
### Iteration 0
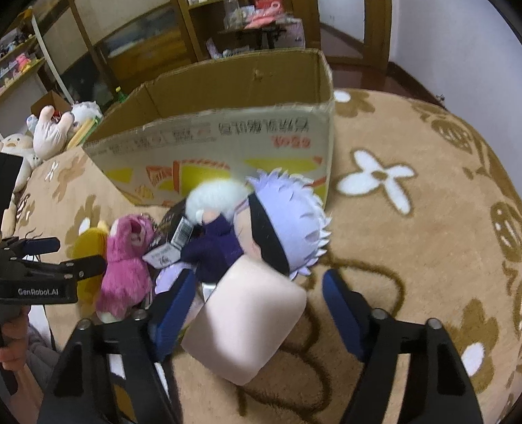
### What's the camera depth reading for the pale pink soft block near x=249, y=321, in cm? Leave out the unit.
10.4

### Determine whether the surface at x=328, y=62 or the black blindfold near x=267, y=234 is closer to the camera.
black blindfold near x=267, y=234

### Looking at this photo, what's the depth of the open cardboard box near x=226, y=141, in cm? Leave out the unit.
13.3

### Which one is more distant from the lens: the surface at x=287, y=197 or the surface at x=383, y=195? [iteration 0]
surface at x=383, y=195


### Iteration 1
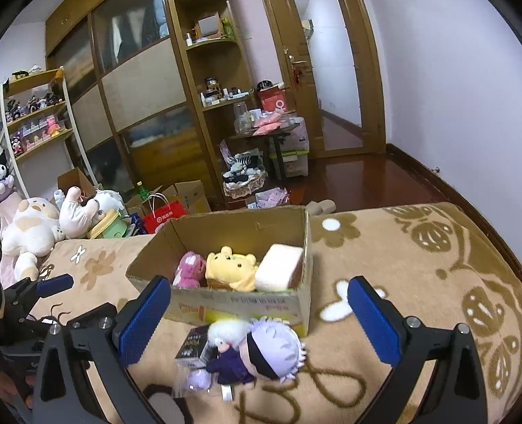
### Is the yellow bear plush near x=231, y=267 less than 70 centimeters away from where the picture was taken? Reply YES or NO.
YES

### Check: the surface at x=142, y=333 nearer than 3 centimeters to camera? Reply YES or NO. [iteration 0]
NO

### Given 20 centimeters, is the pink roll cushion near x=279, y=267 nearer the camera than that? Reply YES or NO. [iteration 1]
NO

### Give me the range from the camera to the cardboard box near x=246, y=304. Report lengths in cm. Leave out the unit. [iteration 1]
20.0

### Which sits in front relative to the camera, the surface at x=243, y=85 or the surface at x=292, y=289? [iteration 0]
surface at x=292, y=289

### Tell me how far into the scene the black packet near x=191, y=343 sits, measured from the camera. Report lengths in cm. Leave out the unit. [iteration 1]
22.2

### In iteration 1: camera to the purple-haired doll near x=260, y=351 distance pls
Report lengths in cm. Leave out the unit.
18.4

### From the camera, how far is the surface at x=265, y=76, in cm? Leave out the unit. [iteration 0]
21.2

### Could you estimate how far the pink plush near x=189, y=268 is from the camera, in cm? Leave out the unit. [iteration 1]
30.7

